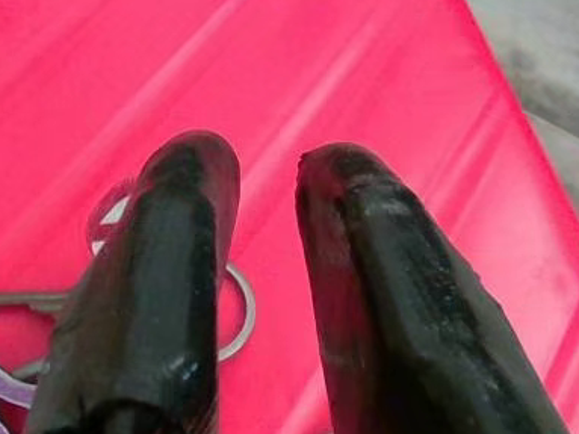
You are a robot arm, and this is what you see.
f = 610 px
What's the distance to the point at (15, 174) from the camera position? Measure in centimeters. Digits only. 19
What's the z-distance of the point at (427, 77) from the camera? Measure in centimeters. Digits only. 21
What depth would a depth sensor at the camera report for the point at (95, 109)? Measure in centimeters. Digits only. 20
